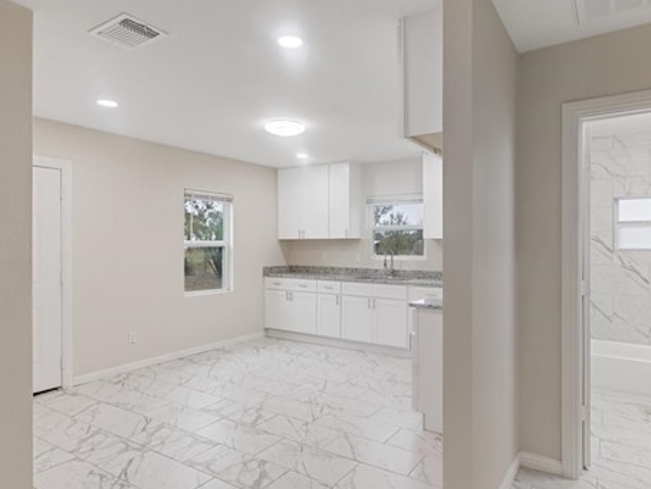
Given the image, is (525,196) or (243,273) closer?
(525,196)

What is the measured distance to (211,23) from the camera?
7.30 ft

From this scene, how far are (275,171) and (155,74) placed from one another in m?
3.64

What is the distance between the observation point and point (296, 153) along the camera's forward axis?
543 centimetres

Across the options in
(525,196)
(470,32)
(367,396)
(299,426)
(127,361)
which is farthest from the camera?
(127,361)

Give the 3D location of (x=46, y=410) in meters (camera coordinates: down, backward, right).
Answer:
(1.36, -3.47, -2.29)

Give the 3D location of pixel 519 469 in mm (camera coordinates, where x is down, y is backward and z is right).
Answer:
(1337, -2452, 1155)

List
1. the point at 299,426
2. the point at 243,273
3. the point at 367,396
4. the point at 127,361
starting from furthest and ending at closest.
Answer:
the point at 243,273 > the point at 127,361 > the point at 367,396 > the point at 299,426

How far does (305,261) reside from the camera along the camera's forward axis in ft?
21.9

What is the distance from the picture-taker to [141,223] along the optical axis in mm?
4700

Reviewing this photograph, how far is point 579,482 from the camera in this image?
230cm

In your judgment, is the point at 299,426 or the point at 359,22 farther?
the point at 299,426

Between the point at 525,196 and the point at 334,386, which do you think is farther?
the point at 334,386

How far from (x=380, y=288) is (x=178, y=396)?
2606 millimetres

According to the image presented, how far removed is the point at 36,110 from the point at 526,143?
3.88 m

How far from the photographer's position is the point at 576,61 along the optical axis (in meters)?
2.35

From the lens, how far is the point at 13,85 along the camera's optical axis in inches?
81.0

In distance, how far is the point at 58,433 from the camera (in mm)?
3032

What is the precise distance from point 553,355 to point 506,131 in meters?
1.31

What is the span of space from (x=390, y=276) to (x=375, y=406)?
243cm

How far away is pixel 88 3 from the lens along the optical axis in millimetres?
2067

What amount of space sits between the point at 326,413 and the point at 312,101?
253 cm

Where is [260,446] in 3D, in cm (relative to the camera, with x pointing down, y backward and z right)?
(135, -280, -43)
